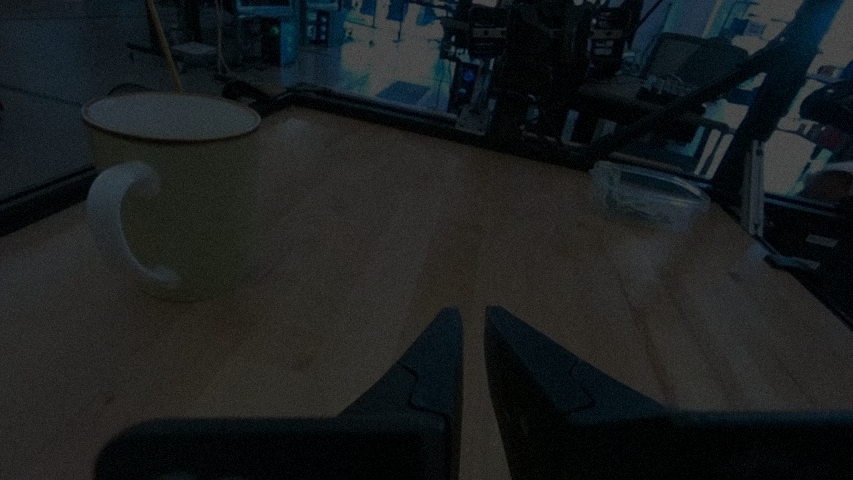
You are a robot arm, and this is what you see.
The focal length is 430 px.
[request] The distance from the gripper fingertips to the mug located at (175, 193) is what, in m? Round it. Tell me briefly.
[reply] My estimate: 0.22m.
